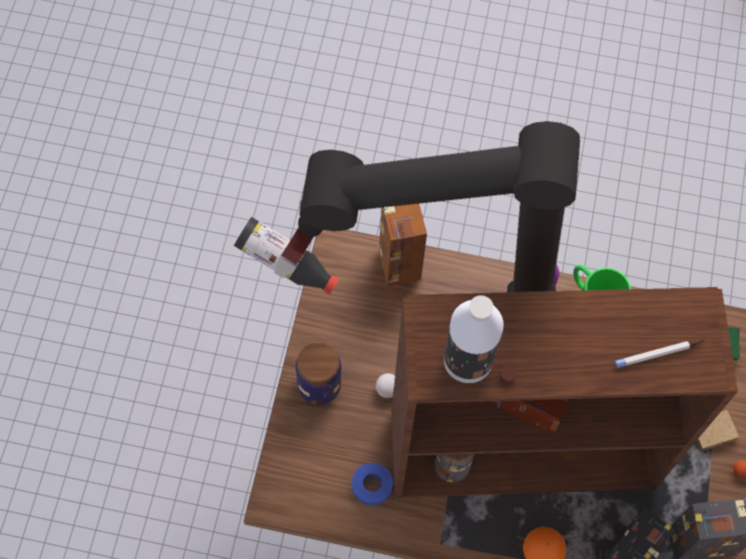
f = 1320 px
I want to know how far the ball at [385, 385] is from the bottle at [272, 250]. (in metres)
Approximately 0.34 m.
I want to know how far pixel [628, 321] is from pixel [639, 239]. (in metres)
Approximately 1.60 m.
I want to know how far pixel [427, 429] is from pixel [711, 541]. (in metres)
Approximately 0.49 m.
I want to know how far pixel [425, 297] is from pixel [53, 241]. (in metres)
Approximately 1.76 m.
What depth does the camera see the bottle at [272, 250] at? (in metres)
It's about 2.13 m away.
